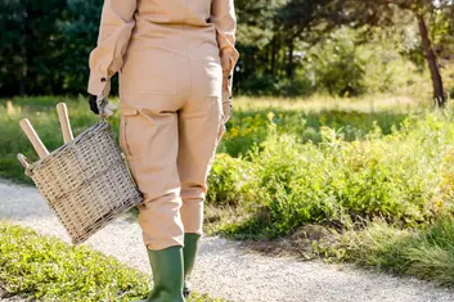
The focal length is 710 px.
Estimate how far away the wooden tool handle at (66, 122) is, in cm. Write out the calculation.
Edge pixels: (60, 102), (69, 142)
Actual size ≈ 22.5 cm
Apparent size = √((69 − 60)² + (142 − 102)²) = 41 px
Distance from the camera = focal length × actual size ÷ apparent size = 710 × 22.5 ÷ 41 = 389.6 cm
